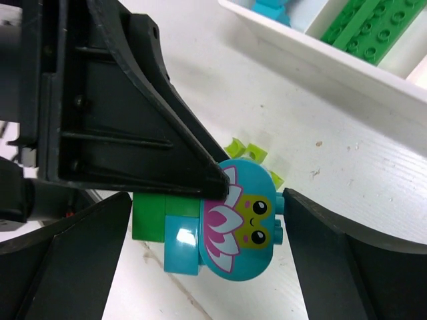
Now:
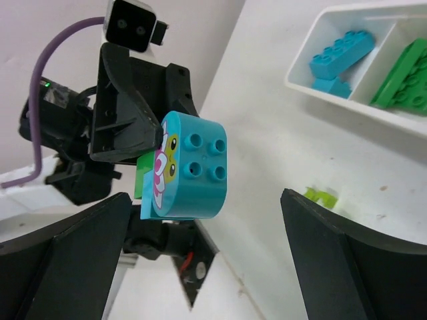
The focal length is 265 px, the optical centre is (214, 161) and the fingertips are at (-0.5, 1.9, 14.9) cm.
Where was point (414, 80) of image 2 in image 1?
[368, 27]
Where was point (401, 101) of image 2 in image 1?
[353, 50]
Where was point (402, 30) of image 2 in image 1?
out of view
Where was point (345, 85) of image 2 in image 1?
[288, 19]
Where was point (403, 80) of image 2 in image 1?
[361, 24]
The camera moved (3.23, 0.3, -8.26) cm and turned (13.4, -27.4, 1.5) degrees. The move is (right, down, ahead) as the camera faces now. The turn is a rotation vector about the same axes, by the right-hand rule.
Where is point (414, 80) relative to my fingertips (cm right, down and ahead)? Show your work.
In image 1: (368, 27)
Lens distortion: small
Without the rotation = (368, 27) rotated by (-13.4, 27.4, -1.5) degrees = (581, 42)
Shift in x = 581 - 414 = 167 px
Pixels from centre = 581 - 214 = 367 px
Depth = (focal length * move right - pixels from centre * move ahead) / shift = (265 * 3.23 - 367 * (-8.26)) / 167 = (855.95 - (-3031.42)) / 167 = 3887.37 / 167 = 23.3 cm
Right of the camera: about 17.9 cm
Down from the camera: about -7.3 cm
Offset = (right, down, depth) - fingertips = (17.9, -7.3, 23.3) - (-0.5, 1.9, 14.9) = (18.4, -9.2, 8.4) cm
Between the fingers? no
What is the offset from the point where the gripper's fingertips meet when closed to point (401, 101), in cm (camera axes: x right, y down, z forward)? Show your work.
In image 1: (353, 50)
Lens distortion: small
Without the rotation = (353, 50) rotated by (-13.4, 27.4, -1.5) degrees = (559, 75)
Shift in x = 559 - 401 = 158 px
Pixels from centre = 559 - 214 = 345 px
Depth = (focal length * move right - pixels from centre * move ahead) / shift = (265 * 3.23 - 345 * (-8.26)) / 158 = (855.95 - (-2849.7)) / 158 = 3705.65 / 158 = 23.5 cm
Right of the camera: about 16.9 cm
Down from the camera: about -5.4 cm
Offset = (right, down, depth) - fingertips = (16.9, -5.4, 23.5) - (-0.5, 1.9, 14.9) = (17.4, -7.3, 8.6) cm
Between the fingers? no
